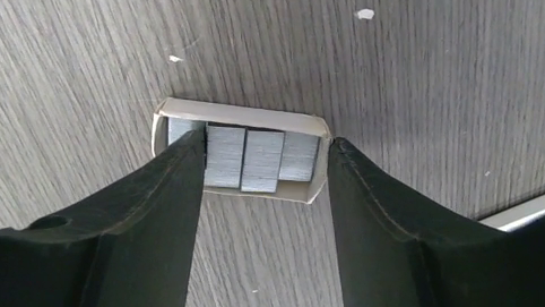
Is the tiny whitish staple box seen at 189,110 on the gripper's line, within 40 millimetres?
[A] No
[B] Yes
[B]
